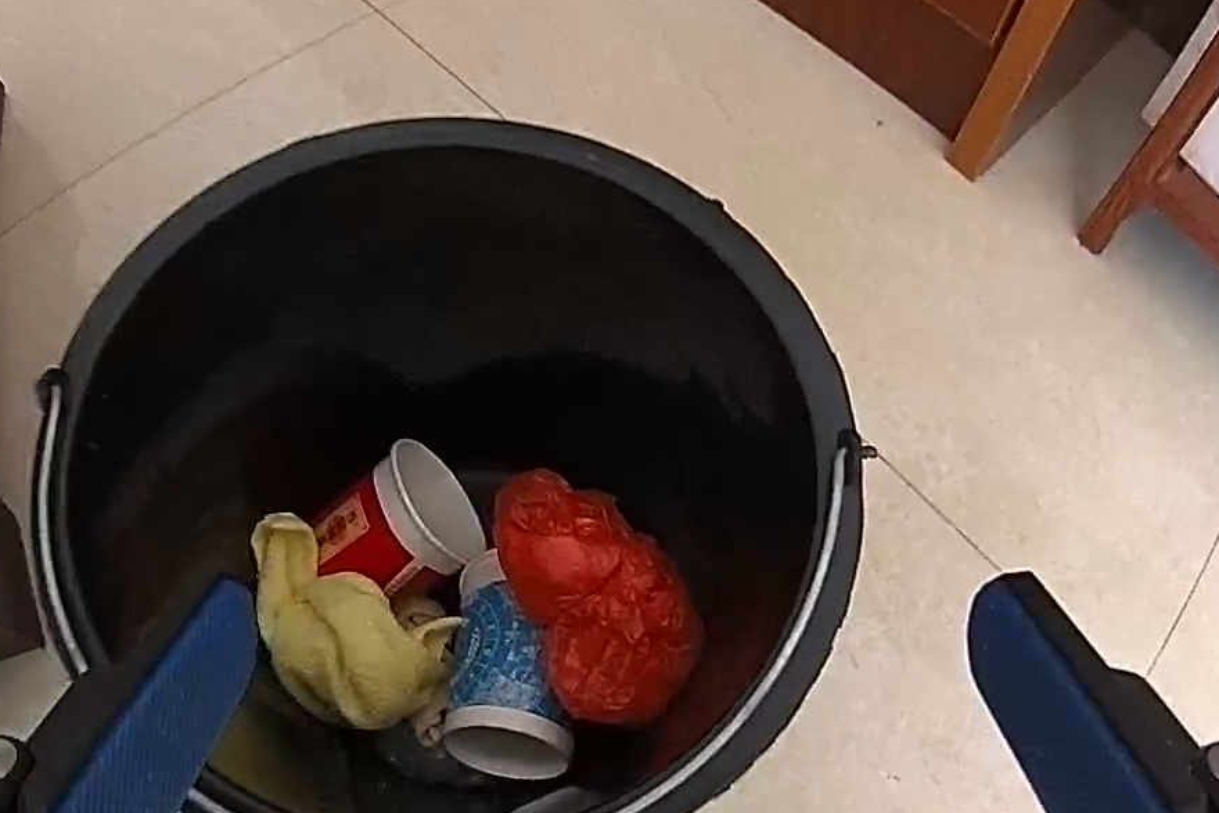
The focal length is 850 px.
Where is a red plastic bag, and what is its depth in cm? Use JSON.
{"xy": [597, 585], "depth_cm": 30.2}
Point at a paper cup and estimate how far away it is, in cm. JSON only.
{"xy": [405, 522], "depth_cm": 35.4}
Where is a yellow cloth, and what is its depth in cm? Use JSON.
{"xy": [342, 654], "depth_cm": 32.0}
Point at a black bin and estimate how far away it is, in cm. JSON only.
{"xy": [513, 297], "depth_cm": 34.5}
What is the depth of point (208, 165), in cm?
58.0
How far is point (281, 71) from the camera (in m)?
0.64
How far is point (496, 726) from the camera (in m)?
0.32
